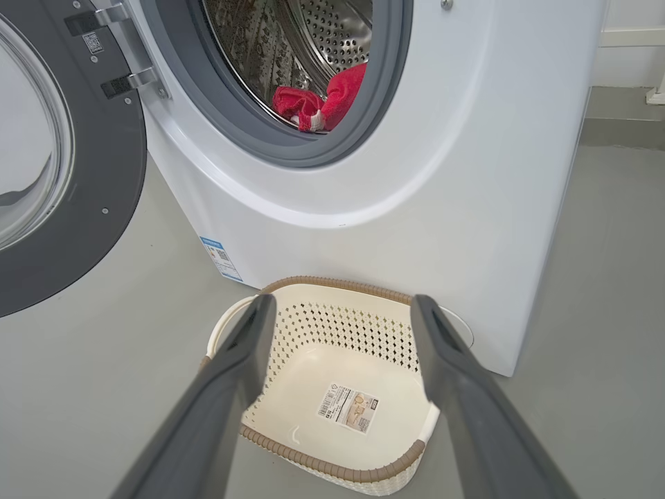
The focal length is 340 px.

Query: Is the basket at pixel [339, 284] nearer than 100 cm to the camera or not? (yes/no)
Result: Yes
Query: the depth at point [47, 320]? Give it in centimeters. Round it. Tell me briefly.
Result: Depth: 78 cm.
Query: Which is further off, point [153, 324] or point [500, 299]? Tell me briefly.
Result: I'd go with point [153, 324].
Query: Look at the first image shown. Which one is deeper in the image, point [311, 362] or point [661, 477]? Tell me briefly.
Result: It would be point [311, 362].
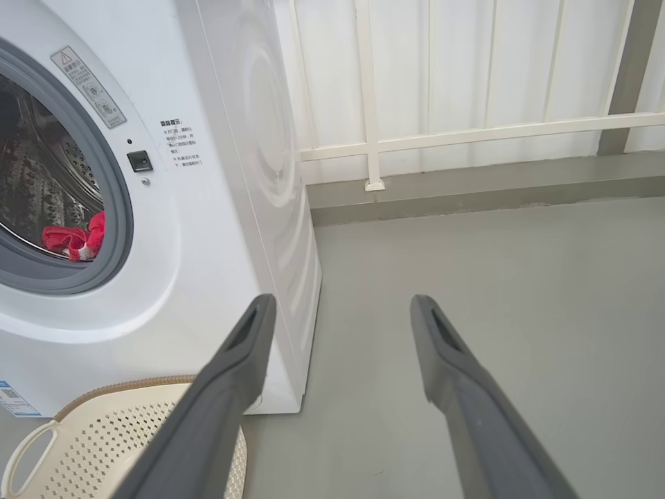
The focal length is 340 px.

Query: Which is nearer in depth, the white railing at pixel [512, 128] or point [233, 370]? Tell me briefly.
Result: That's point [233, 370].
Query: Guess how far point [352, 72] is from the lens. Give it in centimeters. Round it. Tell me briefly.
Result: Roughly 106 cm from the viewpoint.
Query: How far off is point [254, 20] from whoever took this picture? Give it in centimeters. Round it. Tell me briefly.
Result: Approximately 47 cm.
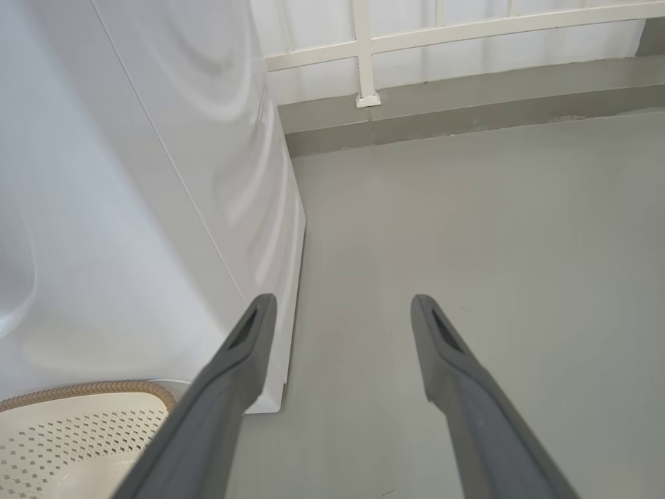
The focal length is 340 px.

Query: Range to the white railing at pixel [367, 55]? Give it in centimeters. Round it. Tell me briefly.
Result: 87 cm.
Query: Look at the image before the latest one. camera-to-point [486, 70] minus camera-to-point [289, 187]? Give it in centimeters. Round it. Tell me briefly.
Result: It's 43 cm deeper.
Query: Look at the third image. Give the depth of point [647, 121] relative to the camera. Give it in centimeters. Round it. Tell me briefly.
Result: Roughly 76 cm from the viewpoint.
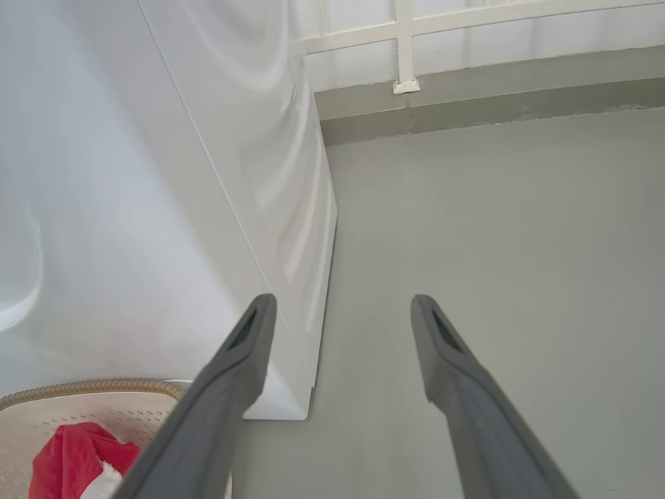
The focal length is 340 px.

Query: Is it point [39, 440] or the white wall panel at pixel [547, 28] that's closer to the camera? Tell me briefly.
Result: Going with point [39, 440].
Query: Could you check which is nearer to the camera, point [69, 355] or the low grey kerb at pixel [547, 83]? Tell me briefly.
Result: Point [69, 355] is closest.
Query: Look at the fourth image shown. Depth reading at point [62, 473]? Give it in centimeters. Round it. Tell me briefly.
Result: Its depth is about 32 cm.
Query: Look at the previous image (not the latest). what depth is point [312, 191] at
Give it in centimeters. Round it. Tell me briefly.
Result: Close to 81 cm.
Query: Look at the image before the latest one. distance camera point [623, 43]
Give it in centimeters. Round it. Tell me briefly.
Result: It's roughly 95 cm from the lens.
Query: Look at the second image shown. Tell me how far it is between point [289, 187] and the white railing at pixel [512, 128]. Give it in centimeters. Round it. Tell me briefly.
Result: 86 cm
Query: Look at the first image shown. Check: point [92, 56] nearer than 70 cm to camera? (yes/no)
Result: Yes
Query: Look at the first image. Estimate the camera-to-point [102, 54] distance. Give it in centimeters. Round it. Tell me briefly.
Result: Somewhere near 40 cm.
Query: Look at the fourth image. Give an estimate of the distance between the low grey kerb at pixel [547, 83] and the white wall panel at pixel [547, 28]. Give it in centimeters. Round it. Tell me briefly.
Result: That's roughly 22 cm.
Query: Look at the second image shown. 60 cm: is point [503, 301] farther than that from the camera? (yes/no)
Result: Yes
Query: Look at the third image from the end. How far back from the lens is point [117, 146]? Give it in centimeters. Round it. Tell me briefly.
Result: Close to 36 cm.
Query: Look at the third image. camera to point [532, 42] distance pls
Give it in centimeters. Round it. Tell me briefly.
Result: 95 cm.
